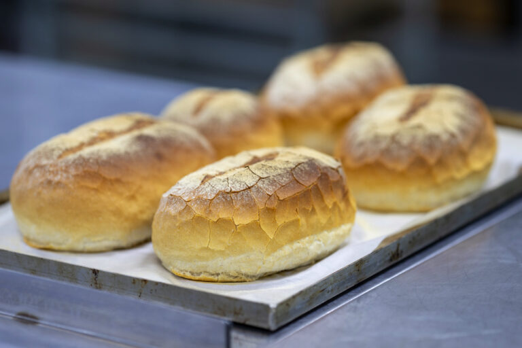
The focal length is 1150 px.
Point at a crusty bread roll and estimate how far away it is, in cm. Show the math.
Position in the image: (102, 181)
Endpoints: (16, 219), (202, 136)
Size in pixels = sqrt((202 - 16)**2 + (219 - 136)**2) = 204 px
Physical size ~ 20.0 cm
Depth = focal length * physical size / size in pixels = 1150 * 20.0 / 204 = 112.7 cm
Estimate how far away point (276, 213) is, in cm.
105.2
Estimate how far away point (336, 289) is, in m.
1.032
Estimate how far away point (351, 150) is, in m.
1.263
